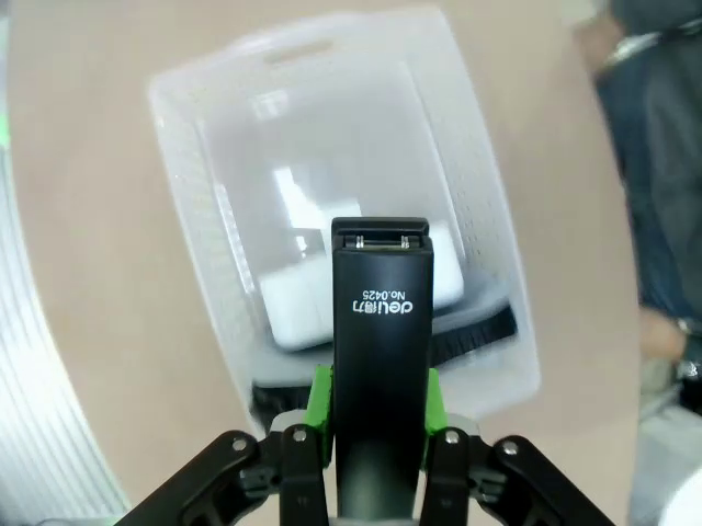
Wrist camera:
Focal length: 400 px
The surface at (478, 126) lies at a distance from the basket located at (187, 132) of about 22.0 cm.
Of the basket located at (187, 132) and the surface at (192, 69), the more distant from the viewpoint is the basket located at (187, 132).
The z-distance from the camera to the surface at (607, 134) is 34.3 cm.
